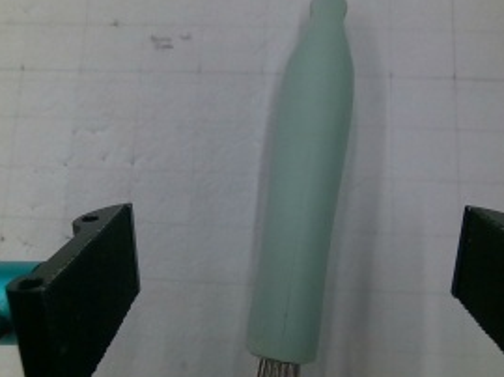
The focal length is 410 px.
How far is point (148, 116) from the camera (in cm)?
15.5
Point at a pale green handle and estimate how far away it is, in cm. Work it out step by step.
Position in the image: (314, 99)
Edges: (272, 169), (340, 179)
Size in the image = √((340 − 272)² + (179 − 169)²) = 69 px
Physical size ≈ 2.2 cm
Depth = focal length × physical size ÷ size in the image = 410 × 2.2 ÷ 69 = 13.1 cm
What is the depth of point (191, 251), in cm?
14.6
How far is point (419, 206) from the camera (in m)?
0.14
